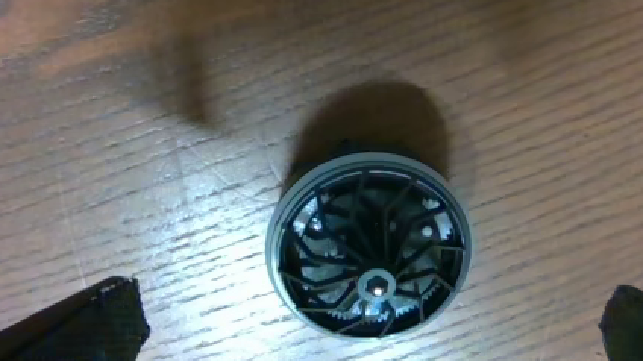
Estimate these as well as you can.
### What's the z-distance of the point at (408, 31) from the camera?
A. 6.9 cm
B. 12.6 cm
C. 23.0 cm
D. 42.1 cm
B

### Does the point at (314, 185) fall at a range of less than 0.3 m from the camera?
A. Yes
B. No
A

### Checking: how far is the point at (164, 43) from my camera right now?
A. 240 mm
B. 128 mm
B

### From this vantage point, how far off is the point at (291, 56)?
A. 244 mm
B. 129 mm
B

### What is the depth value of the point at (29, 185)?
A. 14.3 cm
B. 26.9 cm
A

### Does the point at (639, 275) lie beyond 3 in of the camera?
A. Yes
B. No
A

